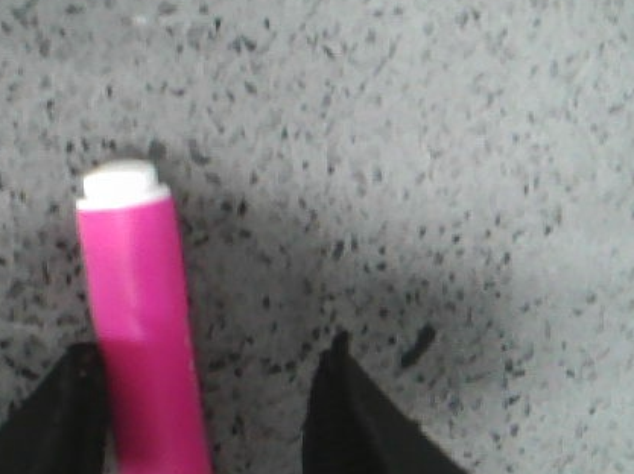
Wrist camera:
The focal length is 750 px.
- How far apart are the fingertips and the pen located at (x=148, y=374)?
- Around 1.2 centimeters.
